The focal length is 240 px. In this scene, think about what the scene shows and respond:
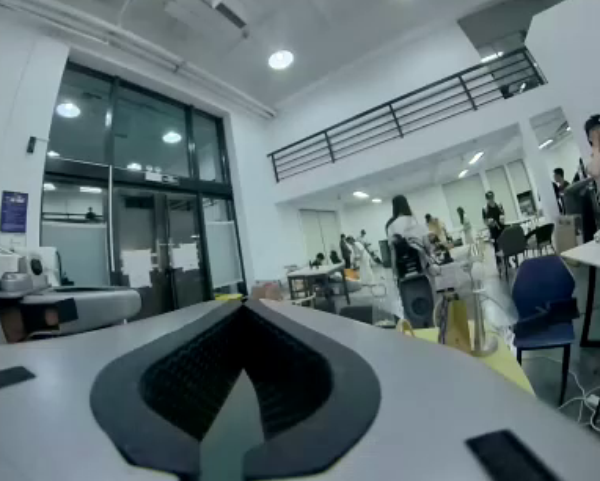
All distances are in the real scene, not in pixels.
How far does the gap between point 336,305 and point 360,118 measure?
377.2cm

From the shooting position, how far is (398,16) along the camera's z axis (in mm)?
3637

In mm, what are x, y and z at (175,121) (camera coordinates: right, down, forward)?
(-2385, -2245, 3765)

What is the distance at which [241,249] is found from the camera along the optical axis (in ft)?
15.729

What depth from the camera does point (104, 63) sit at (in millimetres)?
2196

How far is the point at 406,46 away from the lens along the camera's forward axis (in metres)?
3.967

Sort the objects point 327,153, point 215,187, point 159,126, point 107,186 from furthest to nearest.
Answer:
1. point 327,153
2. point 215,187
3. point 159,126
4. point 107,186

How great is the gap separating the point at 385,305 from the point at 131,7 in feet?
16.523

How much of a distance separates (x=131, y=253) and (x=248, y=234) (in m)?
2.274

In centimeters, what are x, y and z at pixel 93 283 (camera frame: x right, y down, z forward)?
(-255.7, 70.0, 238.7)

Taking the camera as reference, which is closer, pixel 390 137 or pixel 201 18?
pixel 201 18

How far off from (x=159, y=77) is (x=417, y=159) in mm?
4949

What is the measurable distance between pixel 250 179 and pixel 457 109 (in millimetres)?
4422

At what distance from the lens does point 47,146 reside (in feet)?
5.998

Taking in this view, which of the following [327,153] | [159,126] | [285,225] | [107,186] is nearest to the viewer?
[107,186]

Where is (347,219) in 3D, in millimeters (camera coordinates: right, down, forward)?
(1661, -700, 8341)

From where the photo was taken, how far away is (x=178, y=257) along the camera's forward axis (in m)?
3.545

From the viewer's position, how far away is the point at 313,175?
201.57 inches

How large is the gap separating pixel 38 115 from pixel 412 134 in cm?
587.8

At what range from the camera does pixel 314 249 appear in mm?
6936

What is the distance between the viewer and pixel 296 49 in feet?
13.753

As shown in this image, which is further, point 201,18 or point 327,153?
point 327,153

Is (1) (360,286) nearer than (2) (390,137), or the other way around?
(2) (390,137)
